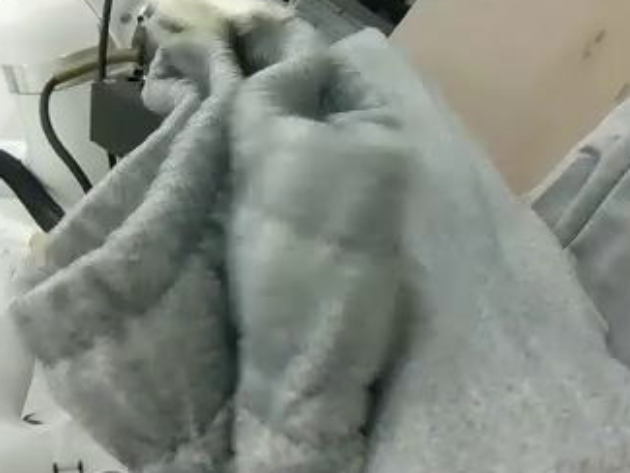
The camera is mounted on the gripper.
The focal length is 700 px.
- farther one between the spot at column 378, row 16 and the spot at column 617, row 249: The spot at column 378, row 16.
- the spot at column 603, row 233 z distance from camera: 336 mm.
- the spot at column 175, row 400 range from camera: 105 mm.
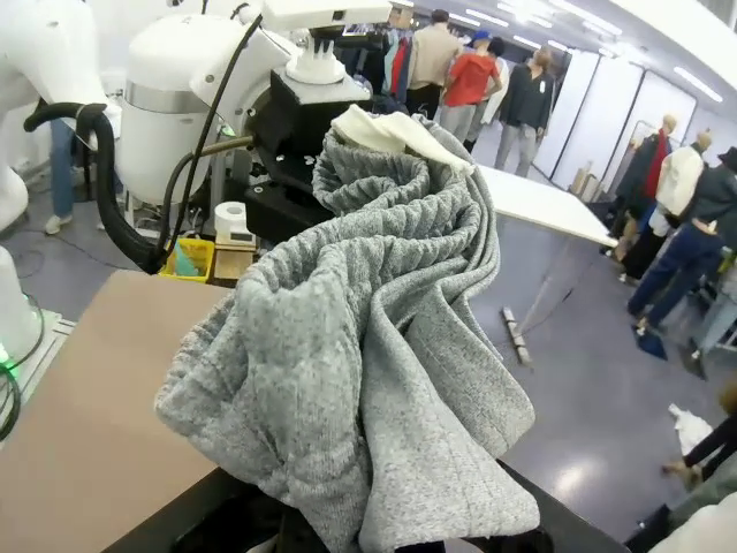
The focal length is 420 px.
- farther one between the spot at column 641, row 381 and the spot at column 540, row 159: The spot at column 540, row 159.
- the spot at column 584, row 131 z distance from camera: 4806 mm.
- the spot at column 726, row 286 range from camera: 2322 mm.
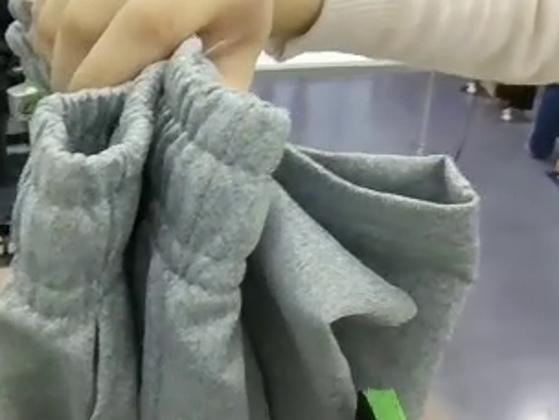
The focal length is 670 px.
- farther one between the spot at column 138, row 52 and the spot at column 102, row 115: The spot at column 138, row 52.
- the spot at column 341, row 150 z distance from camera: 3520 mm.
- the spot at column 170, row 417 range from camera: 122 mm.
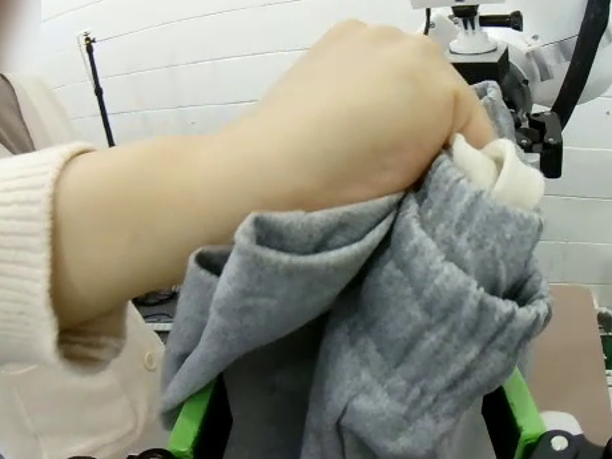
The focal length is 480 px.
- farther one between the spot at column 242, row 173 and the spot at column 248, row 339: The spot at column 242, row 173.
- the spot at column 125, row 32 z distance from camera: 1988 mm.
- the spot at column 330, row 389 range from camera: 122 mm.
